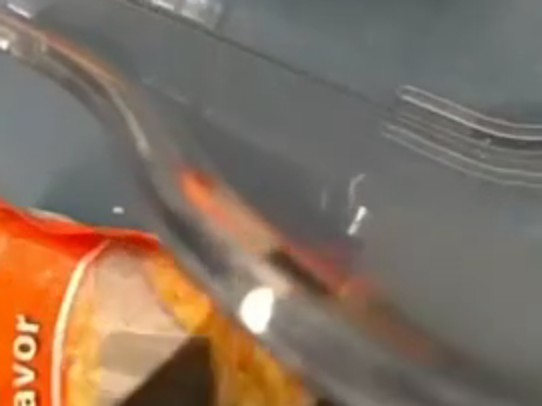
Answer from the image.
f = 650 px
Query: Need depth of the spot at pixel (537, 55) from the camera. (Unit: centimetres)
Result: Around 11.2 centimetres.
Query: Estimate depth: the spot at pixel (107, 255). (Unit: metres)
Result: Around 0.106 metres.
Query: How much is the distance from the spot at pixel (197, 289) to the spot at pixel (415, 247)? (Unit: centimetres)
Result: Around 4.0 centimetres.
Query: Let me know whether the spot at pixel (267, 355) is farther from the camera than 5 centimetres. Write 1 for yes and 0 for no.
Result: 1
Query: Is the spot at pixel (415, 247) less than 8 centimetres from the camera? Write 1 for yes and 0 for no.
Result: 0
